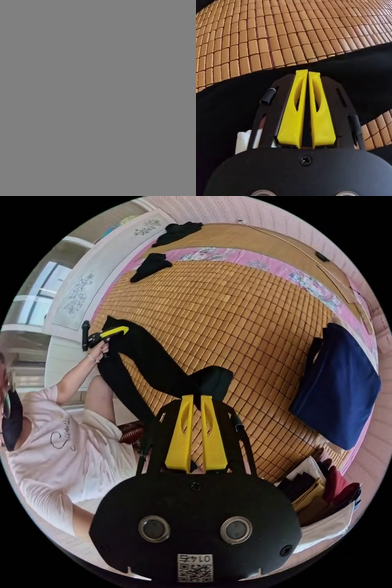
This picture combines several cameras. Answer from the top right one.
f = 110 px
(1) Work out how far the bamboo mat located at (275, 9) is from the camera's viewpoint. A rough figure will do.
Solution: 32 centimeters
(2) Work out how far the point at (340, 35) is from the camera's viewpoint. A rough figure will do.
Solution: 30 centimeters
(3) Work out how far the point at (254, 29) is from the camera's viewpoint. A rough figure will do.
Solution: 30 centimeters
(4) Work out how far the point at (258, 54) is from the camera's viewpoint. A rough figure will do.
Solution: 29 centimeters
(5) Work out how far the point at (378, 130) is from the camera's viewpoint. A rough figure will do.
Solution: 25 centimeters
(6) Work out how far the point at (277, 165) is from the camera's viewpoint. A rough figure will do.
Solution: 5 centimeters
